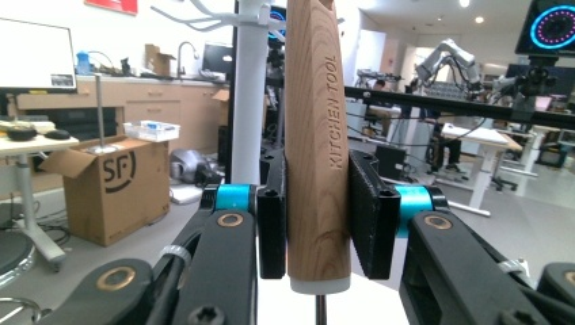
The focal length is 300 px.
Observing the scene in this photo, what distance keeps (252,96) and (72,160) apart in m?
1.62

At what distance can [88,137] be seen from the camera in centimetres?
225.8

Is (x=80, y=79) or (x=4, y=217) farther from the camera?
(x=80, y=79)

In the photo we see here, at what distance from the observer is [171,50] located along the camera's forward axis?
3155 mm

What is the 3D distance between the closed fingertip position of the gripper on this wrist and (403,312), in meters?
0.53

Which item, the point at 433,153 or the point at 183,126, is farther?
the point at 433,153

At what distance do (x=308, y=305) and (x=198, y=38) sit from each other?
3556 mm

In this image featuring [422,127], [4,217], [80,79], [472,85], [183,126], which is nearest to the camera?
[4,217]

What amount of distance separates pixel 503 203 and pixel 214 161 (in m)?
3.02

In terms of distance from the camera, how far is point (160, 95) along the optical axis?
271.1 centimetres

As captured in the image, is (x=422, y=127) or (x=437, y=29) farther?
(x=437, y=29)

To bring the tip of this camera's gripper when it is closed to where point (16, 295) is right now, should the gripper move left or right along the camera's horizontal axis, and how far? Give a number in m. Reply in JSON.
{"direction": "left", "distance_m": 1.140}

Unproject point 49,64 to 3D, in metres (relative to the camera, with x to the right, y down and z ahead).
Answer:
(-1.158, -0.478, 1.419)

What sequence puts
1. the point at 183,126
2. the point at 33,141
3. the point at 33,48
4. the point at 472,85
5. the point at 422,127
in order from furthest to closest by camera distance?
the point at 422,127 > the point at 183,126 > the point at 472,85 > the point at 33,48 > the point at 33,141

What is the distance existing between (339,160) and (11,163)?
1.99 m

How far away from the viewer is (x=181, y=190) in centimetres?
231.7

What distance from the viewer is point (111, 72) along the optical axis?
2.46 metres

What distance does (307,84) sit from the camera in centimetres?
9.1

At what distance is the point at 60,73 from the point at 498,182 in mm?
4321

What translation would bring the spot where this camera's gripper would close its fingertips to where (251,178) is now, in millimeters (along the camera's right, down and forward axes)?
(-35, 4, 95)

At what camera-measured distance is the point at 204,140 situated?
3.27 m

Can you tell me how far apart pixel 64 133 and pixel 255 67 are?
1.46 meters

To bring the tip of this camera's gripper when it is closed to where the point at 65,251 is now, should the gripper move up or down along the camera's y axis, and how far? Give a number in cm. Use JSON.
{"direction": "down", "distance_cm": 45.8}

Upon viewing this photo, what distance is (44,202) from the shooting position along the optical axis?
1.97 m

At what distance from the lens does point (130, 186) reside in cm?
167.7

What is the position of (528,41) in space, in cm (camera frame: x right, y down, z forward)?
(58.8, -29.7, 71.4)

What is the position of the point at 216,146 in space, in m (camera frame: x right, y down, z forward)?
(-0.839, -0.183, 3.461)
